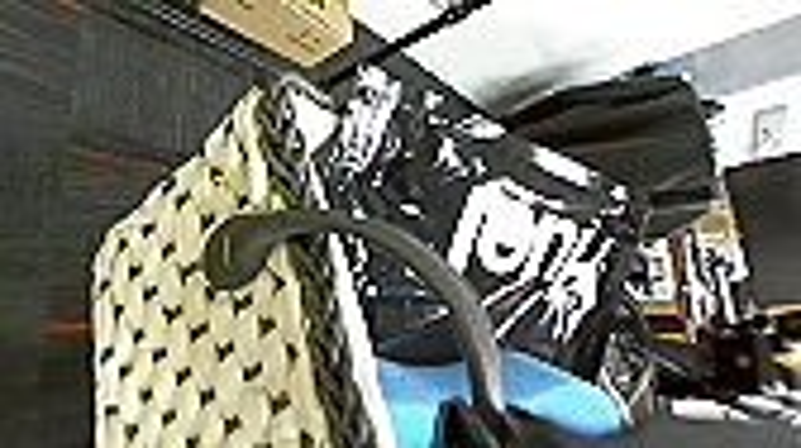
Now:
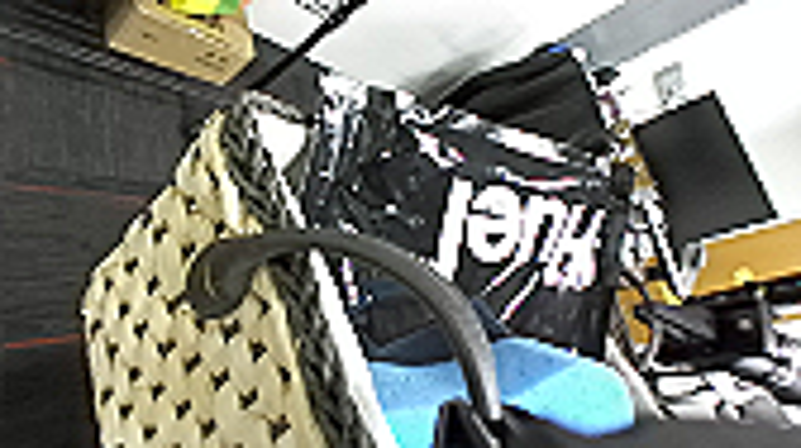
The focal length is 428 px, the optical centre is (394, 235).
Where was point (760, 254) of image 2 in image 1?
out of view
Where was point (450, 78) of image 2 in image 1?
[531, 86]
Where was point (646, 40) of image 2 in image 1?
[758, 74]
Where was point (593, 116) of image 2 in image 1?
[703, 155]
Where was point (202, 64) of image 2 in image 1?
[293, 42]
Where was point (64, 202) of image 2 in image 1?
[127, 173]
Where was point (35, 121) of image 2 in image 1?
[109, 81]
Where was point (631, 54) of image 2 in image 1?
[736, 88]
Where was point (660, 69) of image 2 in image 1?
[765, 107]
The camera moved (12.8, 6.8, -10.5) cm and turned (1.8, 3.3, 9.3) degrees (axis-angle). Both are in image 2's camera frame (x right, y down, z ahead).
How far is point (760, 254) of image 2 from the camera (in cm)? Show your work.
Same point in image 1: out of view, so can't triangulate
Estimated depth ≈ 316.0 cm
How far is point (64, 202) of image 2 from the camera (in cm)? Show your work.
Same point in image 1: (127, 173)
Lens distortion: small
With the camera's turn undone = (127, 173) rotated by (-1.8, -3.3, -9.3) degrees = (86, 232)
Disparity in y = 232 − 202 = 30 px
Pixels from centre = 232 − 235 = -3 px
Depth = (focal length × move down − pixels from centre × move ahead) ÷ disparity = (428 × 6.8 − (-3) × (-10.5)) ÷ 30 = (2910.4 − 31.5) ÷ 30 = 2878.9 ÷ 30 = 96.0 cm
